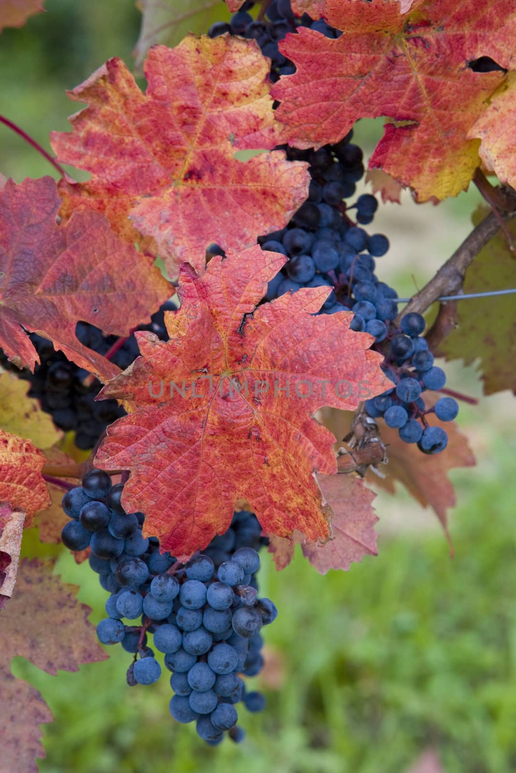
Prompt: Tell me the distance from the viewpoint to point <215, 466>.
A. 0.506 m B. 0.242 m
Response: A. 0.506 m

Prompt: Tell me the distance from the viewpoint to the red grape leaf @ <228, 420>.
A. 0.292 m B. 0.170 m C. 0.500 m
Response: C. 0.500 m

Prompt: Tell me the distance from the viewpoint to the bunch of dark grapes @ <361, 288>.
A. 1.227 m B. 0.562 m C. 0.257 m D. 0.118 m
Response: B. 0.562 m

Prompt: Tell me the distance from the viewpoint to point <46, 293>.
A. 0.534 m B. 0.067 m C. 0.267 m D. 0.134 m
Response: A. 0.534 m

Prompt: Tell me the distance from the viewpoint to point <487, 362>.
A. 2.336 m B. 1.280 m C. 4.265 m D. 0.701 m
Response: D. 0.701 m

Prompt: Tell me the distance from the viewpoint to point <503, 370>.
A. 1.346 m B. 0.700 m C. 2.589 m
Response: B. 0.700 m

